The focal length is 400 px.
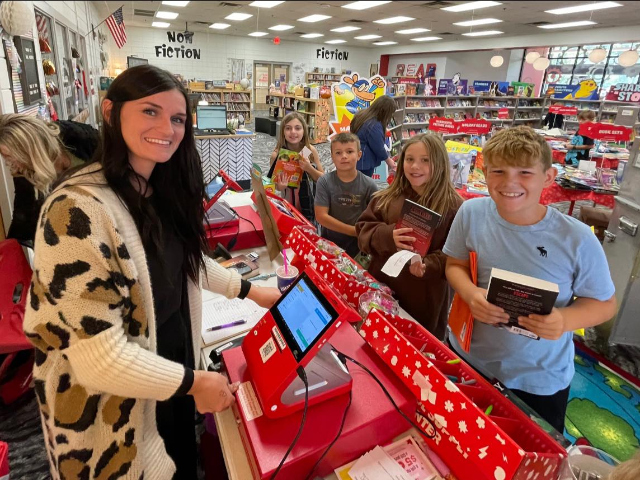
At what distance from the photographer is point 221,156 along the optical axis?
6732mm

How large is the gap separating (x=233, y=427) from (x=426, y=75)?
1674 centimetres

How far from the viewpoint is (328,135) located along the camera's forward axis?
10.7 metres

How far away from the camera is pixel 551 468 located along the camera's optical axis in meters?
0.94

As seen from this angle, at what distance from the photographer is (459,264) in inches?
61.9

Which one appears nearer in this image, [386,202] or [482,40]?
[386,202]

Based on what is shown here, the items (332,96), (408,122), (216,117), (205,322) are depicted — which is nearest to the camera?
(205,322)

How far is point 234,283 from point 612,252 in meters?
3.13

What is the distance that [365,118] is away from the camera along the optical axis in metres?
4.08

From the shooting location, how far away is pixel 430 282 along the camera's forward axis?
78.4 inches

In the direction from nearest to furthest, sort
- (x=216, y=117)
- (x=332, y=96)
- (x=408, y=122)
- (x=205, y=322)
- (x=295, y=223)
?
(x=205, y=322) < (x=295, y=223) < (x=332, y=96) < (x=216, y=117) < (x=408, y=122)

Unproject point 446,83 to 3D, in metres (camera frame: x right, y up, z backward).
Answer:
(2.97, 3.71, -9.51)

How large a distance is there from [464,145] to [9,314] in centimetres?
416

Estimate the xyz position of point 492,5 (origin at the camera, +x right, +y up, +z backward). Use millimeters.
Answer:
(241, 328, -566)

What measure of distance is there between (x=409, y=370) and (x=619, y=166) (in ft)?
18.4

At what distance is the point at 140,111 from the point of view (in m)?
0.91

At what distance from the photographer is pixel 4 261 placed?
6.55ft

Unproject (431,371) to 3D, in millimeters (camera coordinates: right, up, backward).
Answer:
(298, -352, -1075)

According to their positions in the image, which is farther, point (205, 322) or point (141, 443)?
point (205, 322)

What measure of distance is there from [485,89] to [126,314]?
11.1 m

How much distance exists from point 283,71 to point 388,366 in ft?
56.3

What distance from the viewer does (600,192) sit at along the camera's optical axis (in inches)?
182

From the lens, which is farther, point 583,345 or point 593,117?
point 593,117
